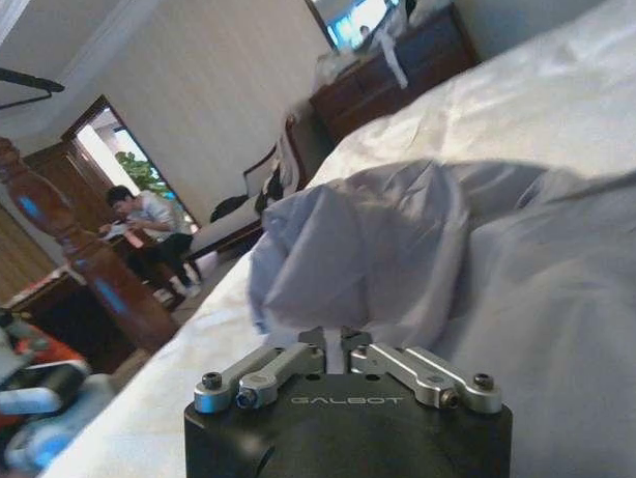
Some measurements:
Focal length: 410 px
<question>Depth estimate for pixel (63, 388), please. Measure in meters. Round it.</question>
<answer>2.0</answer>
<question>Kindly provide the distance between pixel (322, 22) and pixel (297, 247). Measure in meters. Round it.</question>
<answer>3.4</answer>
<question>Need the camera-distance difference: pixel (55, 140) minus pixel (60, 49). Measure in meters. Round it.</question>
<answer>1.0</answer>
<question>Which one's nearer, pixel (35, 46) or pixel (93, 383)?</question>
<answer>pixel (93, 383)</answer>
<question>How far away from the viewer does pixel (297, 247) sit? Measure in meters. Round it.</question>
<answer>0.3</answer>
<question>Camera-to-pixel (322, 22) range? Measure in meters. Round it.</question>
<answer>3.2</answer>
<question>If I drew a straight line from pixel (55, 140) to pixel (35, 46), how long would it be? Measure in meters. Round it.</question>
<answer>1.5</answer>
